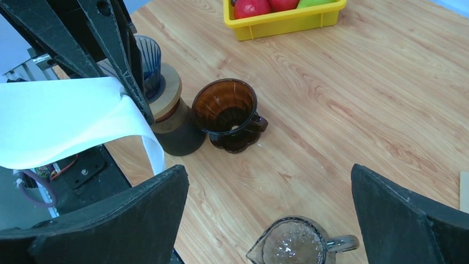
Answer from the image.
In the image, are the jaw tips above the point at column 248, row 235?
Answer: Yes.
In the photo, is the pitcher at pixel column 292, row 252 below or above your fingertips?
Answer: Below.
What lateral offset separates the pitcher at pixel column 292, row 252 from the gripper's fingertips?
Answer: Right 3.2 centimeters.
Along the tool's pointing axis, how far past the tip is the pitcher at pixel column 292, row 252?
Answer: 2.1 centimeters.
